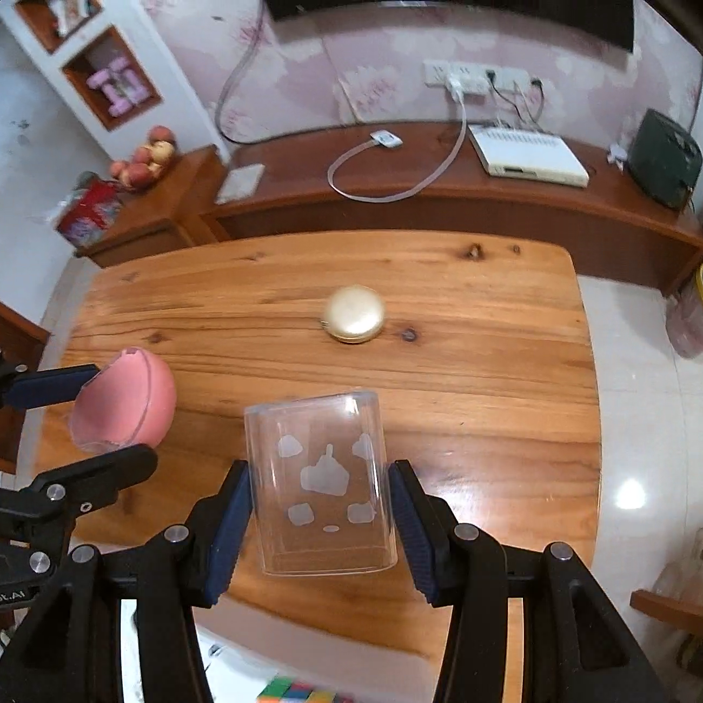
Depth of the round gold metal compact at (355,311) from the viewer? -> 26.3 centimeters
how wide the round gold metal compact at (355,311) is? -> 5.0 centimeters
